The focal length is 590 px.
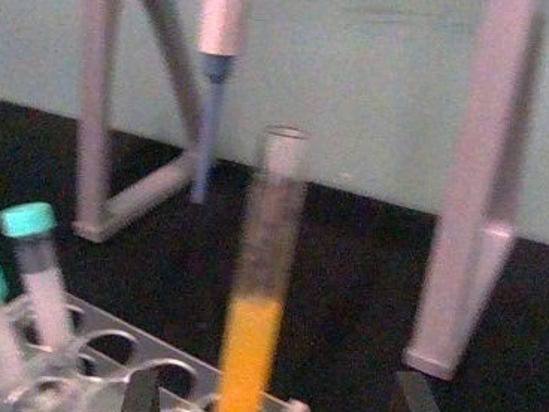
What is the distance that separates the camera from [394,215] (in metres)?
0.501

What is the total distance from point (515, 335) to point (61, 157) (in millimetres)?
457

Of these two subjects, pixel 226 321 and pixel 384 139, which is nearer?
pixel 226 321

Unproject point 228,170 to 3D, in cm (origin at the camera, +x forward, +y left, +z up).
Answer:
(57.6, 4.5, 3.4)

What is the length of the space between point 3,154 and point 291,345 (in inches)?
16.10

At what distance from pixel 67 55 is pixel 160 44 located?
225mm

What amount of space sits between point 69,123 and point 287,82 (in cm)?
30.0

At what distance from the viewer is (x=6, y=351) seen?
24.5cm

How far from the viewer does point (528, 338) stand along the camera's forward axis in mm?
374

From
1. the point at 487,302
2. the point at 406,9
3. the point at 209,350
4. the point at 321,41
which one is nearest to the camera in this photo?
the point at 209,350

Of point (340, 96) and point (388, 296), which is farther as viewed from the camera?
point (340, 96)

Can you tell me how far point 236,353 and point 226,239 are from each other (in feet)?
0.847

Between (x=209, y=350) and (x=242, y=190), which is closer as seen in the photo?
(x=209, y=350)

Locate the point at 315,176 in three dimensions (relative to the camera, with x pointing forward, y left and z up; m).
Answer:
(0.556, -0.038, 0.027)

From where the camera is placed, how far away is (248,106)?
557 mm

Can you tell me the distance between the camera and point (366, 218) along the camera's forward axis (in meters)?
0.498

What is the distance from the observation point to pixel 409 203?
0.518 meters

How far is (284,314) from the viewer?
1.303 feet

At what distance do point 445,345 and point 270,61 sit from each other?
11.63 inches

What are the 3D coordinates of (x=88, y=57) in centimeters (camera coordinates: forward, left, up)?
(42.3, 13.6, 10.9)

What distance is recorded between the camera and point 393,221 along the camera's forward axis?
1.620ft

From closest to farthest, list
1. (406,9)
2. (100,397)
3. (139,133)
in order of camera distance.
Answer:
1. (100,397)
2. (406,9)
3. (139,133)

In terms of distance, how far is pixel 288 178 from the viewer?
0.192 metres
